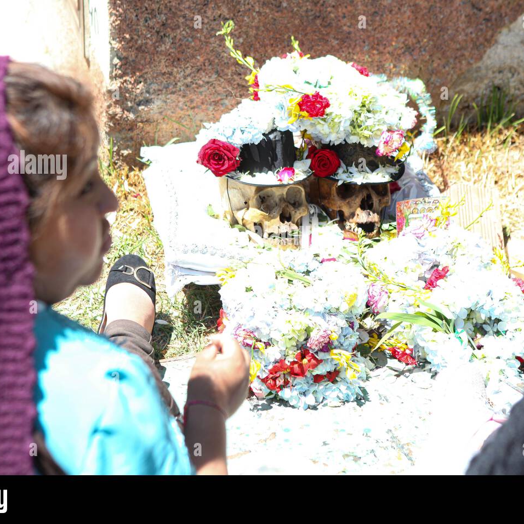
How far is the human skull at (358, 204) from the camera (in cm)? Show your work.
Opposite edges: (319, 202), (390, 202)
True size ~ 32.1 cm
Size in pixels = 390 - 319 = 71 px
Focal length ~ 570 px
Distance from the camera = focal length * true size / size in pixels = 570 * 32.1 / 71 = 257.7 cm
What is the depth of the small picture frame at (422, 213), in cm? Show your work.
Opposite edges: (395, 205), (444, 199)
True size ~ 22.1 cm
Size in pixels = sqrt((444 - 395)**2 + (205 - 199)**2) = 49 px
Distance from the camera = focal length * true size / size in pixels = 570 * 22.1 / 49 = 257.1 cm
